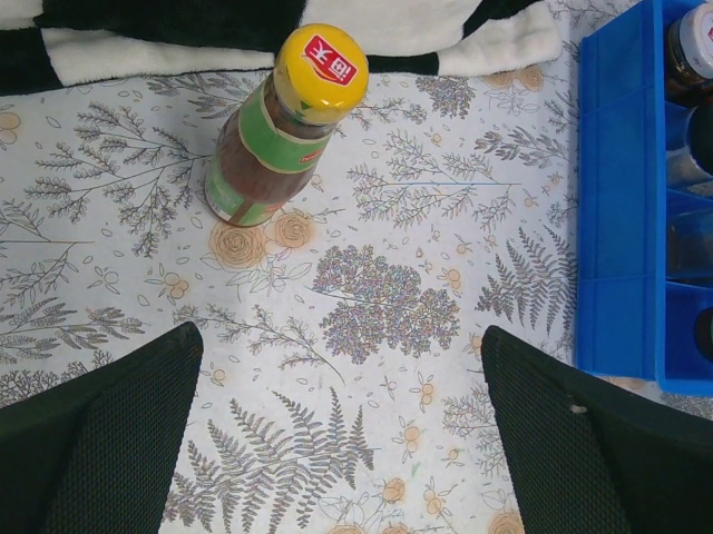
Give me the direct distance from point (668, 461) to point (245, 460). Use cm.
30.3 cm
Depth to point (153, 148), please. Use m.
0.320 m
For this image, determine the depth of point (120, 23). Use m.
0.286 m
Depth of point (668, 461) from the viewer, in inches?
2.6 in
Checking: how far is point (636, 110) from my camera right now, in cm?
41.0 cm
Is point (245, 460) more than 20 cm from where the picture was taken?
yes
